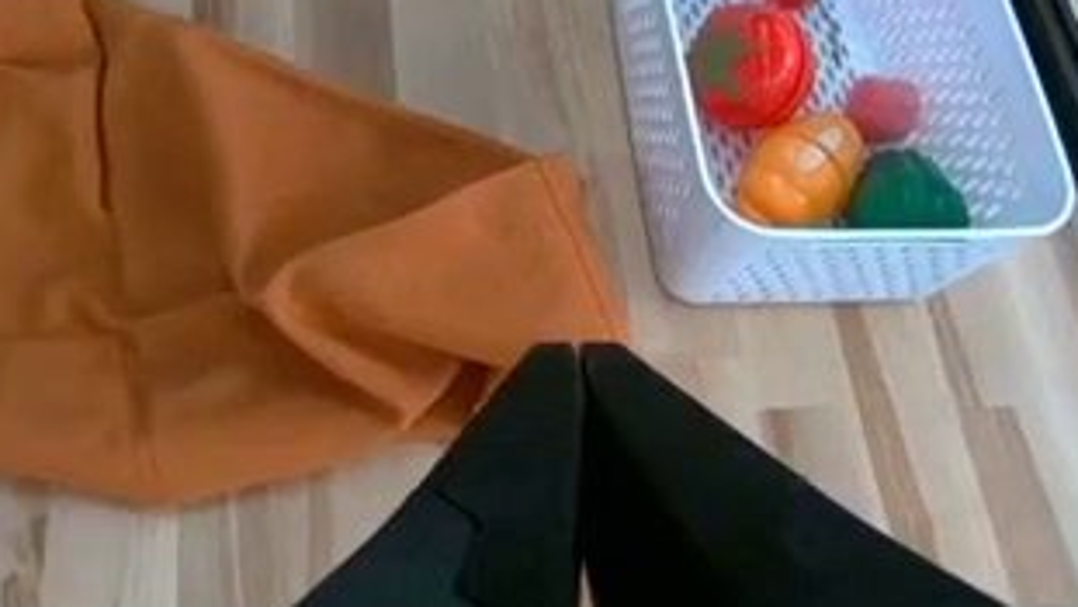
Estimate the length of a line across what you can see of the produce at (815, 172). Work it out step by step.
Actual size ≈ 4.5 cm
Edge pixels: (752, 151), (854, 185)
Apparent size = √((854 − 752)² + (185 − 151)²) = 108 px
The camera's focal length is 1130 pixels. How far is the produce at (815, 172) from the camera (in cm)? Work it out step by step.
Depth = focal length × actual size / apparent size = 1130 × 4.5 / 108 = 47.1 cm
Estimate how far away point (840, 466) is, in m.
0.44
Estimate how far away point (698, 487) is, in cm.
7.5
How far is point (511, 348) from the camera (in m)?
0.39
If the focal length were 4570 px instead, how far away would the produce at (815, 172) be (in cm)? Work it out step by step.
Depth = focal length × actual size / apparent size = 4570 × 4.5 / 108 = 190.4 cm
